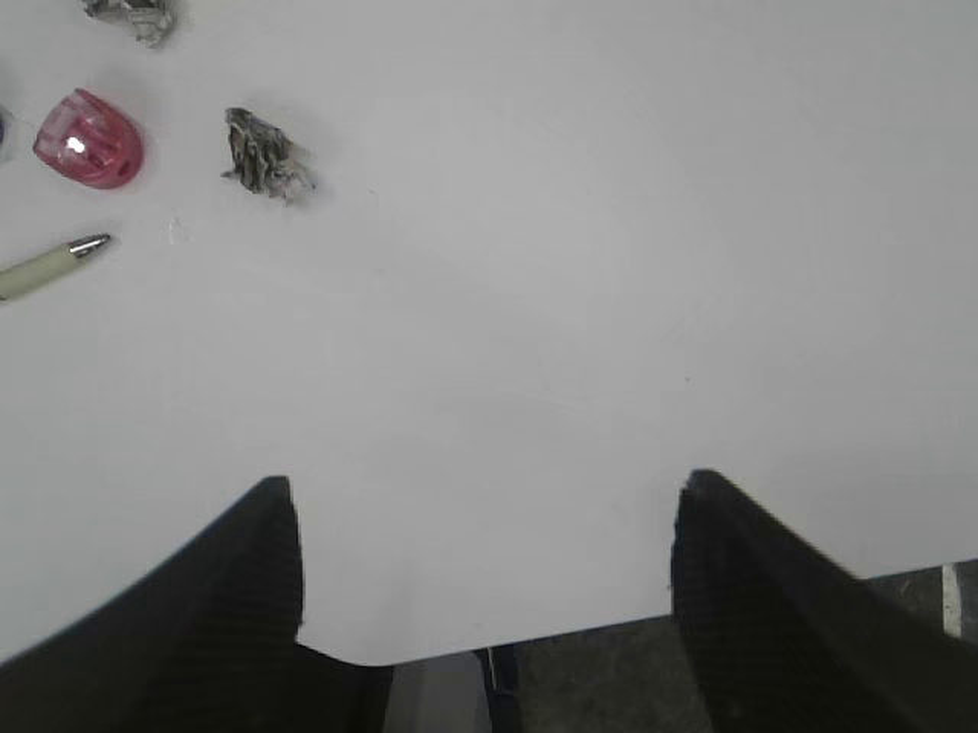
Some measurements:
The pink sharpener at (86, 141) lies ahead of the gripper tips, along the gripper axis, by 246 mm.
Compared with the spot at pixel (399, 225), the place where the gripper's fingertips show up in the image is lower.
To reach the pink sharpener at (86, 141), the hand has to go left.
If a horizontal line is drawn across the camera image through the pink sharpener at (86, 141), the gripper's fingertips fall below it.
